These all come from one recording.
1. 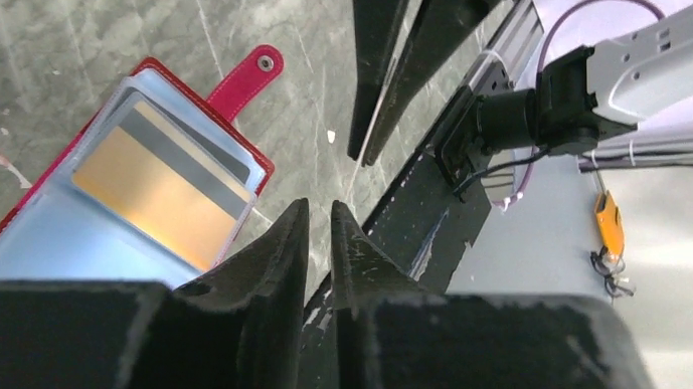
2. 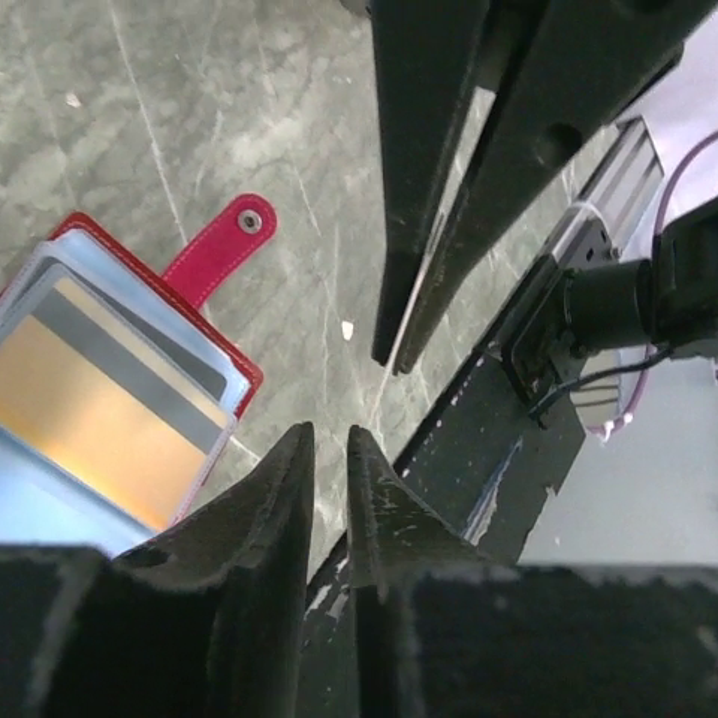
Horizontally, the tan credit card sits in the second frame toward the left.
